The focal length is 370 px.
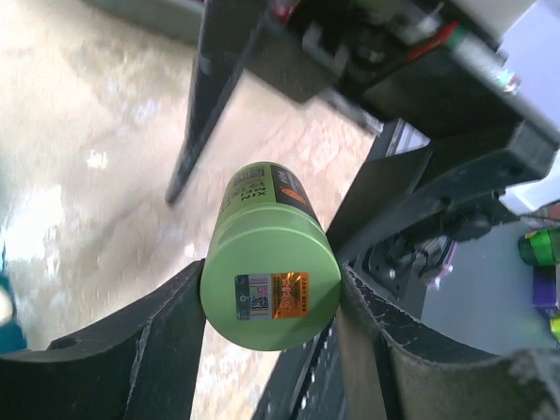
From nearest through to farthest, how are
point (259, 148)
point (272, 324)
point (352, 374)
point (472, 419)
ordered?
point (472, 419) → point (352, 374) → point (272, 324) → point (259, 148)

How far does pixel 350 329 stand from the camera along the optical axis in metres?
0.107

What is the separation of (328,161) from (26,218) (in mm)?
308

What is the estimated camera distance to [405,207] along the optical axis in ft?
0.504

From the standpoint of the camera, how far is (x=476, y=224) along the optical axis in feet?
1.205

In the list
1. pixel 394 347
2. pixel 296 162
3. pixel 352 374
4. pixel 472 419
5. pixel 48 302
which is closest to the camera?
pixel 472 419

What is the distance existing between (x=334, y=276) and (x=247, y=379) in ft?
0.731

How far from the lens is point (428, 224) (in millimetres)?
428

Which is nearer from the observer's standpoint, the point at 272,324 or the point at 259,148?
the point at 272,324

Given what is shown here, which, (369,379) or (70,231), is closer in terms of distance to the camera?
(369,379)

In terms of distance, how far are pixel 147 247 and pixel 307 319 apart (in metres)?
0.196

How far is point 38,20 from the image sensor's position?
28.9 cm

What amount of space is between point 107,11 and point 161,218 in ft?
0.610

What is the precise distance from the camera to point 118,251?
0.907ft

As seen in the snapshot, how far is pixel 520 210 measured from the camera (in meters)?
0.354

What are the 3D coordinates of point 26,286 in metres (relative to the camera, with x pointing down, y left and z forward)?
(0.049, 0.162, 0.238)

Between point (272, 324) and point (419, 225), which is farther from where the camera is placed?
point (419, 225)

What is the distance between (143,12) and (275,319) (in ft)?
0.983

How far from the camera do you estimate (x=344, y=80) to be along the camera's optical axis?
15.5cm

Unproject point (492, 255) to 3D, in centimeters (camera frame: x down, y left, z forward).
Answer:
(7.9, -36.6, 61.5)

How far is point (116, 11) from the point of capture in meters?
0.316

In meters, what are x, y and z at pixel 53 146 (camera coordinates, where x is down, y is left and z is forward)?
(-0.046, 0.165, 0.270)

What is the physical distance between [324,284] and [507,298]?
61.9 centimetres
